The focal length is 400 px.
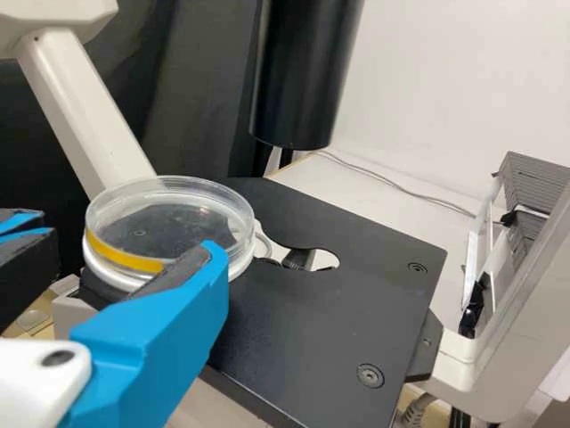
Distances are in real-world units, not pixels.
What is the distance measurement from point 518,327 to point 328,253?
0.427 feet

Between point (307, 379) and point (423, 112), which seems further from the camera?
point (423, 112)

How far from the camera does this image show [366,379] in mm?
182

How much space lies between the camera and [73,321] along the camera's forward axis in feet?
0.963

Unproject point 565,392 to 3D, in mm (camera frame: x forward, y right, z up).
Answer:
(203, 143, -91)

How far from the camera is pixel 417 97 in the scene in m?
0.839

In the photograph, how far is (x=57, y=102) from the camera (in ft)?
0.890

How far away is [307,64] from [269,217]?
0.135 metres

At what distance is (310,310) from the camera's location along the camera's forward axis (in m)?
0.216

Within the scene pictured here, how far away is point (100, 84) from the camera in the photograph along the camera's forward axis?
0.290 metres

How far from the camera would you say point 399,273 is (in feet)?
0.841

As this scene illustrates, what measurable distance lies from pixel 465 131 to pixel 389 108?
0.163 m

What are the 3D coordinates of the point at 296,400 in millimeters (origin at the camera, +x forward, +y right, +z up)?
(167, 5, -78)

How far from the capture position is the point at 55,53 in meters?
0.269

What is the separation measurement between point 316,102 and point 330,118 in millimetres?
14

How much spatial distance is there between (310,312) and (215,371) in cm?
6.1

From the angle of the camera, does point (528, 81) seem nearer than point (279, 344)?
No

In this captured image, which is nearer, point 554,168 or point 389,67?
point 554,168

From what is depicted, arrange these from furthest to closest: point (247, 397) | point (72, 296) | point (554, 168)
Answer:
point (554, 168) > point (72, 296) > point (247, 397)

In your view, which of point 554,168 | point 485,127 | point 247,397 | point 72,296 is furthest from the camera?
point 485,127

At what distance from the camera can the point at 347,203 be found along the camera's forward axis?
77.5 centimetres

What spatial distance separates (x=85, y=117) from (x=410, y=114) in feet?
2.379

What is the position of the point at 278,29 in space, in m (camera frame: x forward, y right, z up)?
(0.183, -0.003, 0.083)
